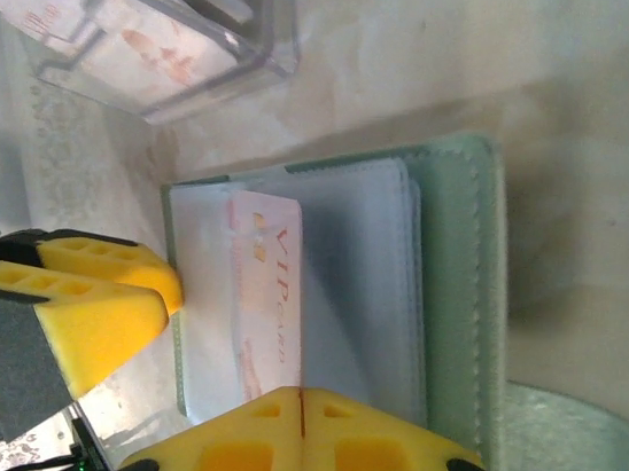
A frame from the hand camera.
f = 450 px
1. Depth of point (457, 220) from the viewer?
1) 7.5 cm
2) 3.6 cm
1
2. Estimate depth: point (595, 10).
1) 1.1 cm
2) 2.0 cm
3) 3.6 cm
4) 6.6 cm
4
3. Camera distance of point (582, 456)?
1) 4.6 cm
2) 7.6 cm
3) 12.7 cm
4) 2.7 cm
2
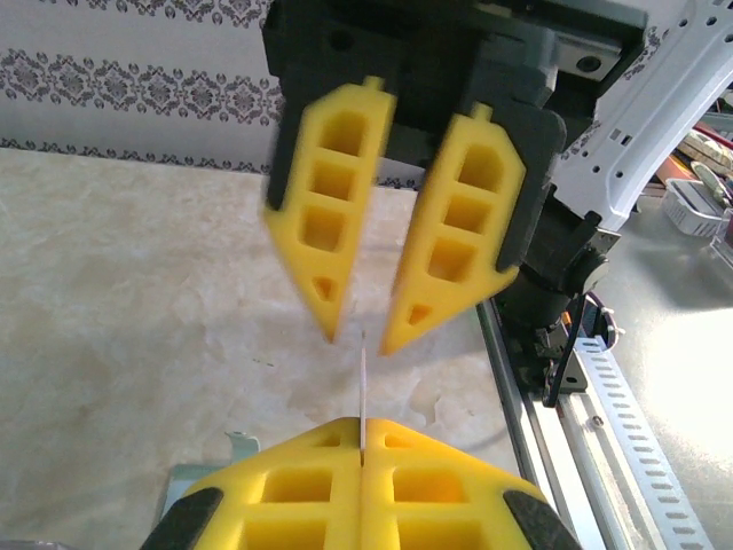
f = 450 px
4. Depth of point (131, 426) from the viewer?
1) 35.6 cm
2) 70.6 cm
1
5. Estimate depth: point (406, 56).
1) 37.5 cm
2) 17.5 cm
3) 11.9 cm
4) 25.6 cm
3
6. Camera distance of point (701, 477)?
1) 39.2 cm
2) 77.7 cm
1
